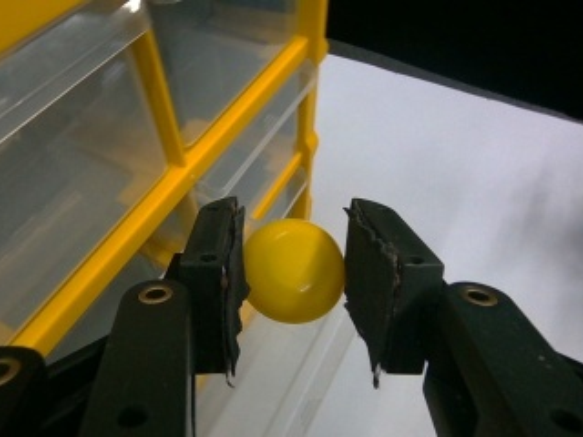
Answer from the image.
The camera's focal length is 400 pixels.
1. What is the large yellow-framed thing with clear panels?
A storage drawer unit
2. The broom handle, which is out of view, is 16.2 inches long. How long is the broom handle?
16.2 inches
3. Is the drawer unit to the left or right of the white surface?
Left
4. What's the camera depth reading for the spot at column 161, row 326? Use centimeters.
6 cm
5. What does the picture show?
A black two-fingered gripper holds a round yellow object beside a yellow-framed unit with clear, drawer-like compartments.
